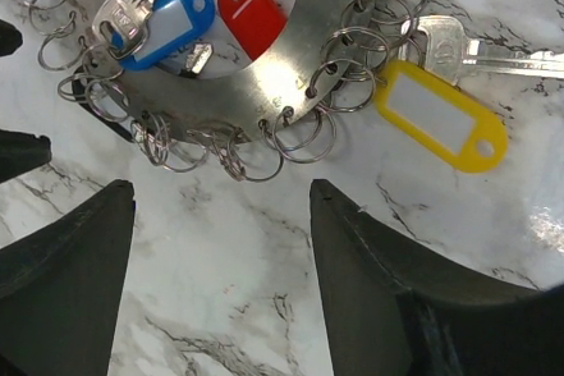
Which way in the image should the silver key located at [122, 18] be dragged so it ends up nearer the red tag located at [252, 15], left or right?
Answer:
right
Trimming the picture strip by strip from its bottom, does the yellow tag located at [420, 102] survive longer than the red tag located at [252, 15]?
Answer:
no
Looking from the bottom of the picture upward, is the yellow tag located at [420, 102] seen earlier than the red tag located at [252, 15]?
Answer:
yes
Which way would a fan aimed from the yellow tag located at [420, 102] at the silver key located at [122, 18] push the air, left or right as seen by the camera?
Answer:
left
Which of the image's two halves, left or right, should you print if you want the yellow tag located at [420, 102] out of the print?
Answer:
left
